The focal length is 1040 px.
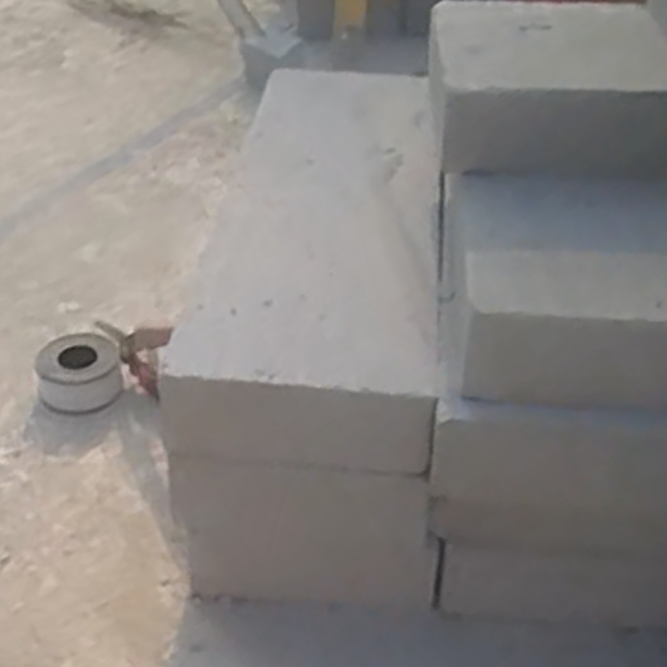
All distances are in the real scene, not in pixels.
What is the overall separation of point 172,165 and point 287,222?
0.678 m

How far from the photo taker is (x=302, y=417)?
0.746 metres

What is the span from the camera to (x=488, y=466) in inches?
29.17

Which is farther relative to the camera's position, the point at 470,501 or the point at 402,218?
the point at 402,218

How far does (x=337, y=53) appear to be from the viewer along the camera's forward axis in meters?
1.830

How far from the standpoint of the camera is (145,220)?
4.603 ft

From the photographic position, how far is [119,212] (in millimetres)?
1419

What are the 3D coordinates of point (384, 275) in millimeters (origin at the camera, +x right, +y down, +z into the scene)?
(42, -49, 865)

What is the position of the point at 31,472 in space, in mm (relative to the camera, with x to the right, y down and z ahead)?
(-285, 131, 984)

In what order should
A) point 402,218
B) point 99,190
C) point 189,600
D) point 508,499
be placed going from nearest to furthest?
point 508,499, point 189,600, point 402,218, point 99,190

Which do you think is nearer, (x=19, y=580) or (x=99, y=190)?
(x=19, y=580)

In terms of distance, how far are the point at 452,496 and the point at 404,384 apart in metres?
0.100

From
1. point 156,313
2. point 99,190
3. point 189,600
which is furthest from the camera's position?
point 99,190

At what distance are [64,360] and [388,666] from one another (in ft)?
1.531

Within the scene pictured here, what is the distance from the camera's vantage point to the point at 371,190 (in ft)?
3.259

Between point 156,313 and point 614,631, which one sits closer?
point 614,631

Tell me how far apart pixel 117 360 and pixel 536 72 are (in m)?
0.508

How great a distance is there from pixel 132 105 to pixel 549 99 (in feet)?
3.513

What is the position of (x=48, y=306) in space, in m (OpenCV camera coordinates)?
(-0.337, -0.033, 1.225)

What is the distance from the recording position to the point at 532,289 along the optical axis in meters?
0.696

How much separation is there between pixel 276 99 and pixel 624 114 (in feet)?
1.426

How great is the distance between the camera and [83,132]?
1.653 m

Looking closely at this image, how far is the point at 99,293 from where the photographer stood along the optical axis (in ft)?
4.074
